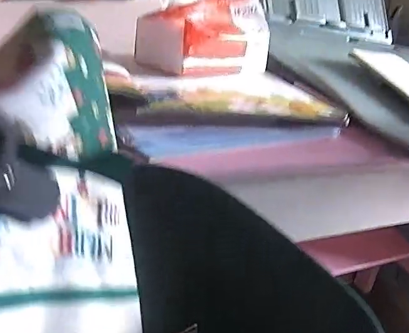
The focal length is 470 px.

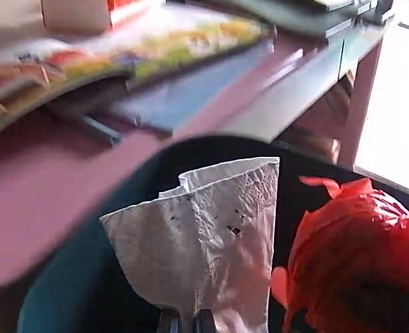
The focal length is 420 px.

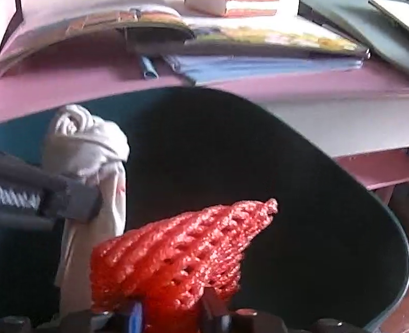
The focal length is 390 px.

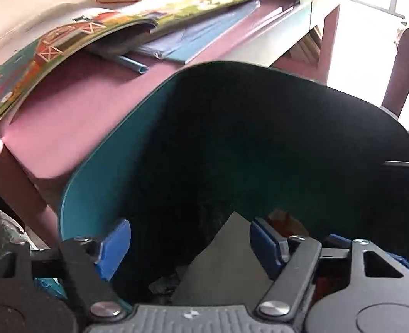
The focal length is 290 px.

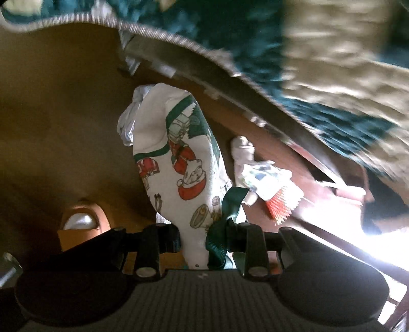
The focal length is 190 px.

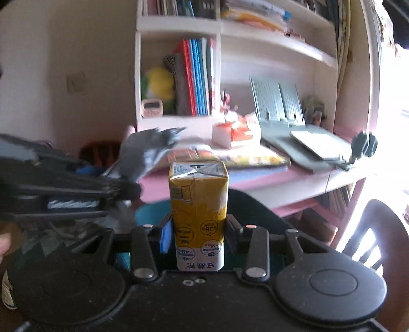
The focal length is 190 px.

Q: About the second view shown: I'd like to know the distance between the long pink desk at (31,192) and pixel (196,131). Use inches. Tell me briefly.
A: It's about 5.0 inches.
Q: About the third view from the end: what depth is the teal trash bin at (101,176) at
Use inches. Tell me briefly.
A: About 7.7 inches.
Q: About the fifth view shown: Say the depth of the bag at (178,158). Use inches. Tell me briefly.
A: I'd say 4.6 inches.
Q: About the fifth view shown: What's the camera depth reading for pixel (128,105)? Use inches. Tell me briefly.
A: Pixel (128,105) sits about 12.6 inches away.
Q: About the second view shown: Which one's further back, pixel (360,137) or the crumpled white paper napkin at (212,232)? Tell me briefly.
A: Pixel (360,137) is deeper.
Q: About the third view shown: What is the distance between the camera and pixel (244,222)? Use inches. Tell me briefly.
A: 5.9 inches or so.
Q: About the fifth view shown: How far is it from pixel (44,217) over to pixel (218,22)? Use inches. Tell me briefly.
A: Around 18.3 inches.
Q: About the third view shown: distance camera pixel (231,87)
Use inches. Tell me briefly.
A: Looks like 12.6 inches.
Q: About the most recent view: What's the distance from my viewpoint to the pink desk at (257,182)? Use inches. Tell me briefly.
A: It's roughly 16.4 inches from the lens.
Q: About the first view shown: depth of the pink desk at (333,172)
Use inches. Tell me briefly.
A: Its depth is about 16.3 inches.
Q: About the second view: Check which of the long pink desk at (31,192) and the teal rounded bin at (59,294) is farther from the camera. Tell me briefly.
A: The long pink desk is further.
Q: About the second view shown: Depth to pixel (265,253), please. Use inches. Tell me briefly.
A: Roughly 6.3 inches from the viewpoint.
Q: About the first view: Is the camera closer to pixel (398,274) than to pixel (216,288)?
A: No
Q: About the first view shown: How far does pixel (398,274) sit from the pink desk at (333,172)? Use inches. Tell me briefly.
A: My estimate is 41.7 inches.
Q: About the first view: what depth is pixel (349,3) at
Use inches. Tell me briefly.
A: 33.3 inches from the camera.
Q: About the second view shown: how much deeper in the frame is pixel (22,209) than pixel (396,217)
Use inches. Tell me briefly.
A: Pixel (22,209) sits 3.6 inches further back.
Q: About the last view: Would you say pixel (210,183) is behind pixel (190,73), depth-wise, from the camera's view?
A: No
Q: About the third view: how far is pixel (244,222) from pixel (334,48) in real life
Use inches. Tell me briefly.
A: My estimate is 11.8 inches.
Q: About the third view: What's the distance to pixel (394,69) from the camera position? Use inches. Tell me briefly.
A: Estimated at 15.8 inches.
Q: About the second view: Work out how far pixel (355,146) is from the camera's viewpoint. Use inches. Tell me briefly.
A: It's about 51.3 inches away.
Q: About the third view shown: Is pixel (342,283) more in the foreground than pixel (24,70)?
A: Yes
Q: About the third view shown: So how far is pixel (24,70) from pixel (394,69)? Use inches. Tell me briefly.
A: About 15.6 inches.
